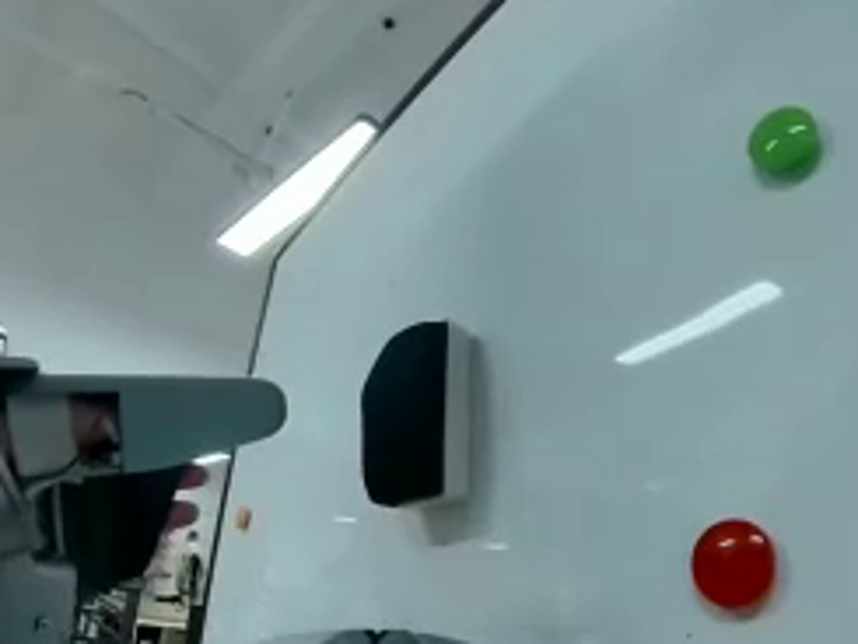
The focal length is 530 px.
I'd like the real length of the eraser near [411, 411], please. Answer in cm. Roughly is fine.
It comes to about 11 cm.

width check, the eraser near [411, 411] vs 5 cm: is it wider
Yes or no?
Yes

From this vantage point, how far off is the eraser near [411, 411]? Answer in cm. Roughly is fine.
I'd say 30 cm.

